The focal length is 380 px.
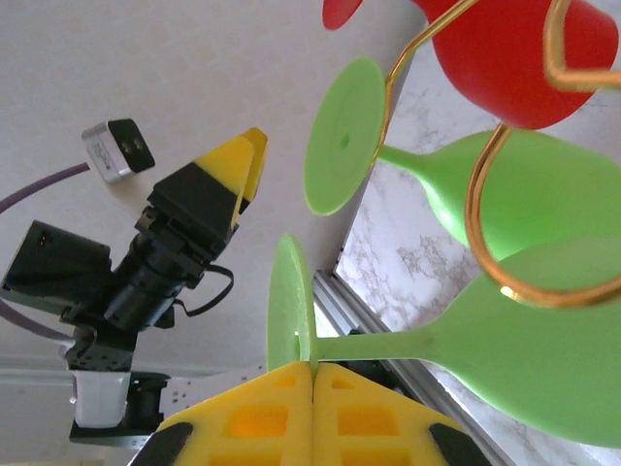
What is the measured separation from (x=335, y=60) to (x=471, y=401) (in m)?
0.610

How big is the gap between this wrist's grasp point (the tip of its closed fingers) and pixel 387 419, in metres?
0.026

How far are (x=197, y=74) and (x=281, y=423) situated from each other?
2.216 ft

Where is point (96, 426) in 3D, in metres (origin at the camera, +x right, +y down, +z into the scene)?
(-0.263, 0.235, 0.466)

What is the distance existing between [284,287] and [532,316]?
8.2cm

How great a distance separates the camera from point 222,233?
265 mm

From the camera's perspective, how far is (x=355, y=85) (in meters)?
0.178

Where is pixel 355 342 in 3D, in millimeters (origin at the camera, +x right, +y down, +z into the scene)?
(15, 35, 128)

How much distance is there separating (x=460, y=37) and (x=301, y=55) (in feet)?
1.693

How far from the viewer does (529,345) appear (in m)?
0.122

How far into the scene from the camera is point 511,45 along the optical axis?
23.1 centimetres

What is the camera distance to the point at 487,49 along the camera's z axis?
234mm

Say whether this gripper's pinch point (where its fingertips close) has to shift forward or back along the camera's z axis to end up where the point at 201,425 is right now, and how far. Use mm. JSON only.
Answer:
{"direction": "back", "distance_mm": 30}

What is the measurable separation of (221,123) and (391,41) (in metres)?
0.372

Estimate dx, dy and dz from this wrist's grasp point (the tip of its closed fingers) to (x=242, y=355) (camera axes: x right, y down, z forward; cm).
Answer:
(-15.6, 23.7, 77.9)

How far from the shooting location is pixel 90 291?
32.5cm

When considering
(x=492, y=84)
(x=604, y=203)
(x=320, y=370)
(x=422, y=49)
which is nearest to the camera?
(x=320, y=370)

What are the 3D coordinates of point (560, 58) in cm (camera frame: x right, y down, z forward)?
(5.9, -4.2, 9.0)

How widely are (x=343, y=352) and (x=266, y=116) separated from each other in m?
0.643

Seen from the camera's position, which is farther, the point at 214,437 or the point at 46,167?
the point at 46,167

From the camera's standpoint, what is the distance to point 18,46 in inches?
21.43

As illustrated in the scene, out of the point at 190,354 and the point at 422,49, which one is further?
the point at 190,354

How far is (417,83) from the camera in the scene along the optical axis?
0.659 m

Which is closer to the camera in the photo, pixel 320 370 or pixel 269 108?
pixel 320 370

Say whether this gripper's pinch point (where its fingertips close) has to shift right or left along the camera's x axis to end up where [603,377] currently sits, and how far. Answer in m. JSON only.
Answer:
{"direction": "right", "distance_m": 0.088}

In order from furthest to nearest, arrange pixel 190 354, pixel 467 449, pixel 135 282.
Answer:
pixel 190 354, pixel 135 282, pixel 467 449

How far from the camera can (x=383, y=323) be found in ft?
2.009
